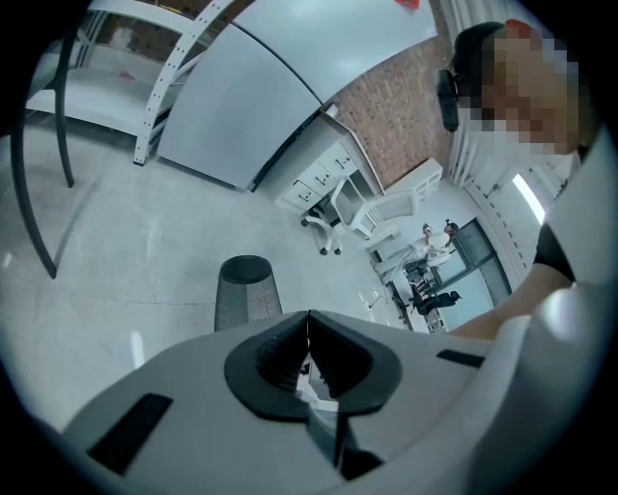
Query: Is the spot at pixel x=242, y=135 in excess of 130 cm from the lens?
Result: no
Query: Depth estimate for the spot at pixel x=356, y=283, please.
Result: 149.9 cm
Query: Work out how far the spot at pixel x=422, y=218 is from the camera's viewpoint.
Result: 273.1 cm
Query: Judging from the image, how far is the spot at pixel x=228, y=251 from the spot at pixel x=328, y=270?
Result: 81.6 cm
